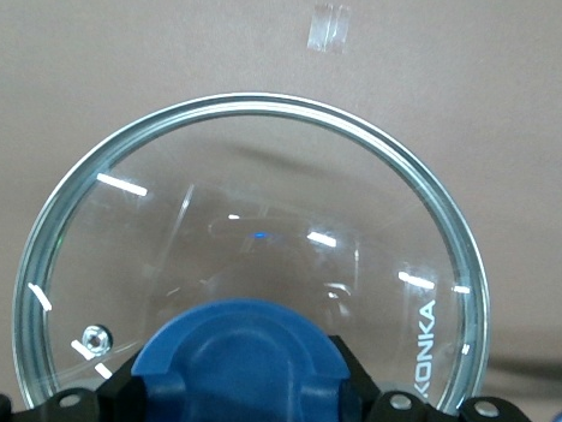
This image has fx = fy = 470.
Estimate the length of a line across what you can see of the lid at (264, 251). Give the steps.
True span ≈ 16.6 cm
Endpoints: (25, 248), (476, 254)
Apparent span = √((476 − 25)² + (254 − 248)²) = 451 px
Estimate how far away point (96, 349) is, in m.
0.182
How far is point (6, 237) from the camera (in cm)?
30.5
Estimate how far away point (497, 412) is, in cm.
10.4
